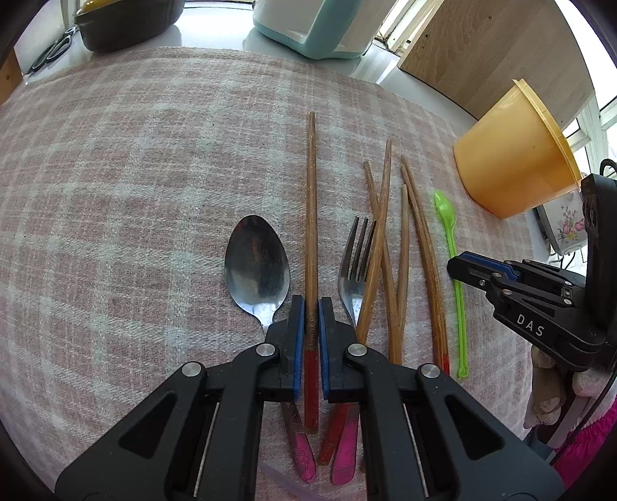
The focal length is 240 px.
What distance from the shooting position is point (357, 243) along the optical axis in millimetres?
150

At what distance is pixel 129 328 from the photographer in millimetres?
91

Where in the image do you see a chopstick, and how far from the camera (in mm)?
[311,215], 143 mm

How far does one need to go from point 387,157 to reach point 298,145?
8.2cm

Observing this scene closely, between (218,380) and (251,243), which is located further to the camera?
(251,243)

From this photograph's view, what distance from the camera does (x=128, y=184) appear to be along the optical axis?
11.2cm

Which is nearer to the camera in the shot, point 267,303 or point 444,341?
point 267,303

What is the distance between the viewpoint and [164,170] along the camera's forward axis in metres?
0.123

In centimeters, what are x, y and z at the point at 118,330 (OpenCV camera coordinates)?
(-10.0, 4.6, 8.9)

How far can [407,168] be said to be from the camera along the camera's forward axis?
0.195 m

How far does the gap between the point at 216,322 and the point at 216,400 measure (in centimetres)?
5.2

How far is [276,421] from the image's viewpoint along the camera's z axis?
102mm

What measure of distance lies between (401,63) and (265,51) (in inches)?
9.57

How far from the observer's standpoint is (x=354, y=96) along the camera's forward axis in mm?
211

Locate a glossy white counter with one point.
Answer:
(216,27)

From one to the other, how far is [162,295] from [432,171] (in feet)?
0.823

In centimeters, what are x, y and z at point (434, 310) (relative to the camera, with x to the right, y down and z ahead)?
(9.4, 5.0, 15.5)

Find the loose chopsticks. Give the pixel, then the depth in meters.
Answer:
(403, 254), 0.160 meters

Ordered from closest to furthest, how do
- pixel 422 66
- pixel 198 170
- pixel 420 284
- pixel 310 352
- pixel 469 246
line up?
pixel 310 352
pixel 198 170
pixel 420 284
pixel 469 246
pixel 422 66

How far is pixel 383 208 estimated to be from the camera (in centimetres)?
16.2
